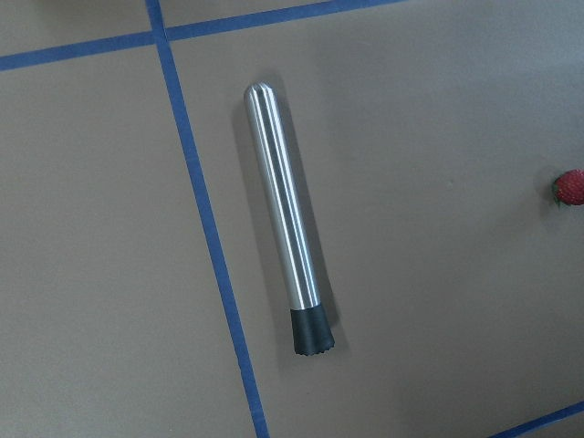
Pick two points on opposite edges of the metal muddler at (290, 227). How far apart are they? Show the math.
Real span ≈ 20.5 cm
Opposite edges: (262, 83), (315, 352)
Apparent span = √((315 - 262)² + (352 - 83)²) = 274 px
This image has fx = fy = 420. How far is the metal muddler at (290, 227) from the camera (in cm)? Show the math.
Distance = focal length · real span / apparent span = 420 · 20.5 / 274 = 31.4 cm
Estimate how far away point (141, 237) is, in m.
0.319
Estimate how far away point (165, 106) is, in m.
0.317
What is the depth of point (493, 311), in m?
0.376
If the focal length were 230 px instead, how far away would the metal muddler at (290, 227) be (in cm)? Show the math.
Distance = focal length · real span / apparent span = 230 · 20.5 / 274 = 17.2 cm
